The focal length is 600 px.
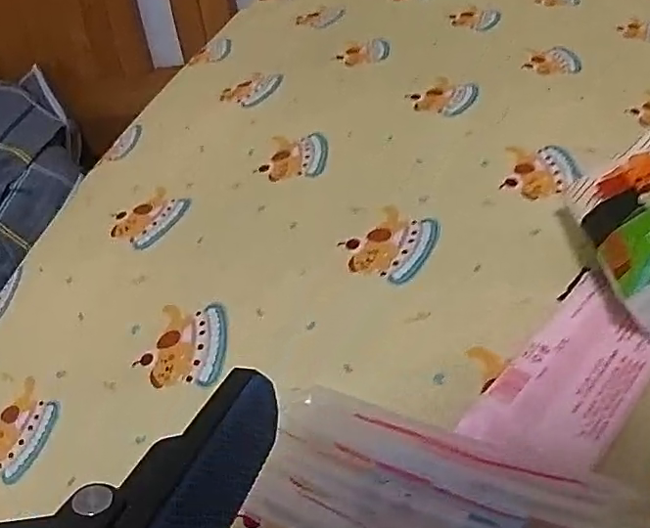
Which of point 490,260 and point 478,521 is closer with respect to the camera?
point 478,521

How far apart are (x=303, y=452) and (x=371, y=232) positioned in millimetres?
99

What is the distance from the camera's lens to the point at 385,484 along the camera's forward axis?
0.525 feet

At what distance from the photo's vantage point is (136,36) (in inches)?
32.22

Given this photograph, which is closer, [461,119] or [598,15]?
[461,119]

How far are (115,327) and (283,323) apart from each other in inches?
2.75

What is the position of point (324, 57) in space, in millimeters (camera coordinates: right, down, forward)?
(-4, -128, 365)

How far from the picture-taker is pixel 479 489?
0.149 meters

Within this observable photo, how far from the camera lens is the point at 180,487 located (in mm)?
85

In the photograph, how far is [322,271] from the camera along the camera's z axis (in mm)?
230

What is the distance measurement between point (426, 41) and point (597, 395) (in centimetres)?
27.3

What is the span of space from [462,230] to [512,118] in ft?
0.283

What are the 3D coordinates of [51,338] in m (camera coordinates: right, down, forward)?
(-0.114, 0.031, 0.228)

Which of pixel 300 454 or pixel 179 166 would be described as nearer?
pixel 300 454

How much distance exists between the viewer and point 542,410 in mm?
159

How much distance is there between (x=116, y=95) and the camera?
88.4 cm

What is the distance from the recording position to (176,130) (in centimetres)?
32.7

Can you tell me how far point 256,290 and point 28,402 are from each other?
10.1cm

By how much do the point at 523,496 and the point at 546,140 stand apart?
180 millimetres

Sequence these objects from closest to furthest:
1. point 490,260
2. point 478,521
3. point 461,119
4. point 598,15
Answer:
point 478,521 < point 490,260 < point 461,119 < point 598,15

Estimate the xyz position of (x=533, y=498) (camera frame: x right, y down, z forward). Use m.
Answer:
(0.051, 0.063, 0.144)

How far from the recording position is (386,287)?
0.716ft

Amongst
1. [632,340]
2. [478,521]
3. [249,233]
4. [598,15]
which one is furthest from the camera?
[598,15]
